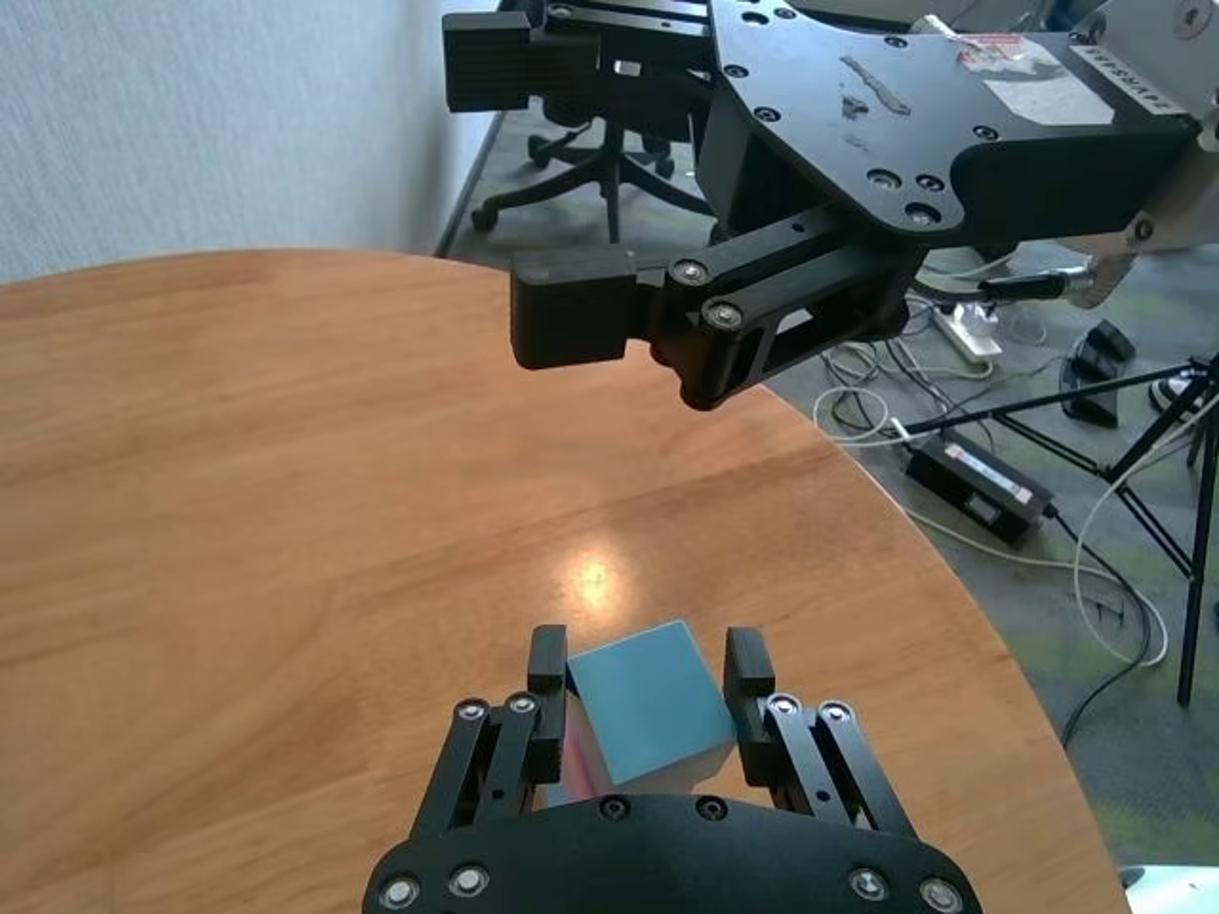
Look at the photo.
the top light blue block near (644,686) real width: 2.7 centimeters.
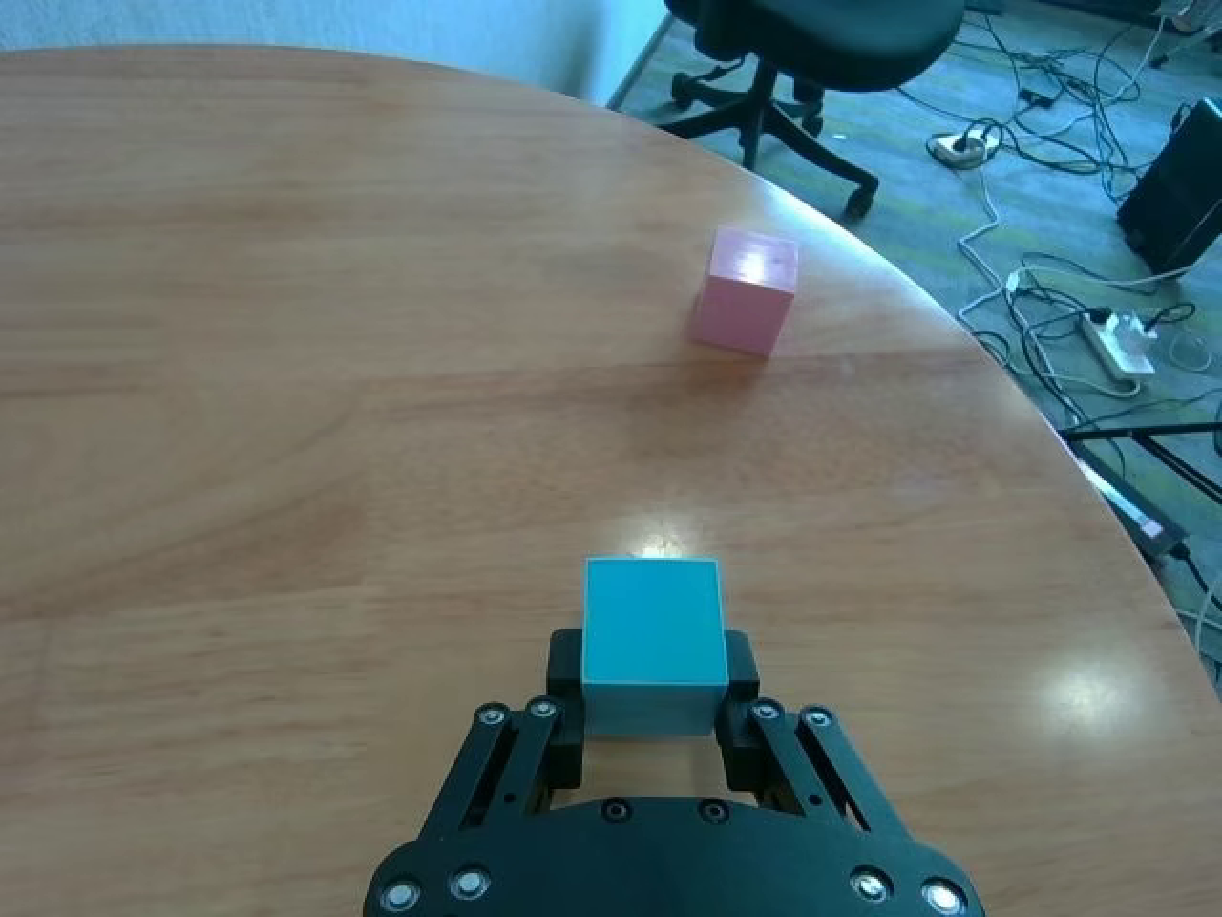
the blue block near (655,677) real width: 2.9 centimeters.
